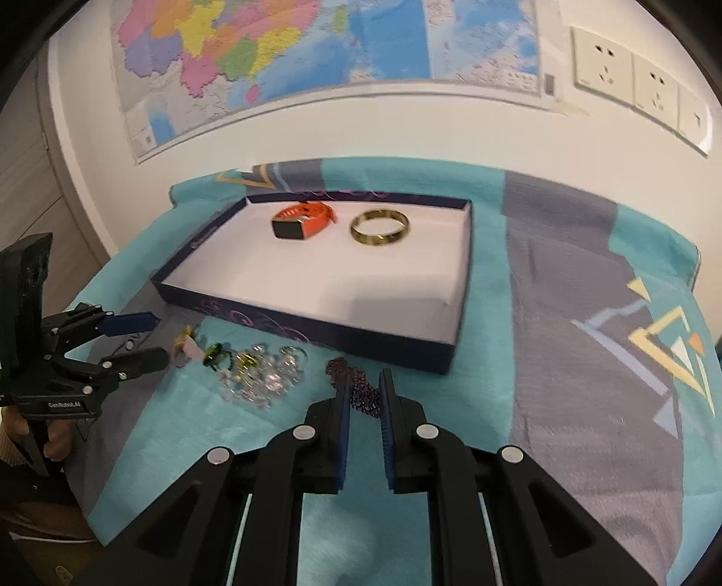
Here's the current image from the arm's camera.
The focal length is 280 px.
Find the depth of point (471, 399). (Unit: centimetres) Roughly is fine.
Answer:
Close to 15 centimetres.
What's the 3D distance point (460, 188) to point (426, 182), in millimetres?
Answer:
It's about 45 millimetres.
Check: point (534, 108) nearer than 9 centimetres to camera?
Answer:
no
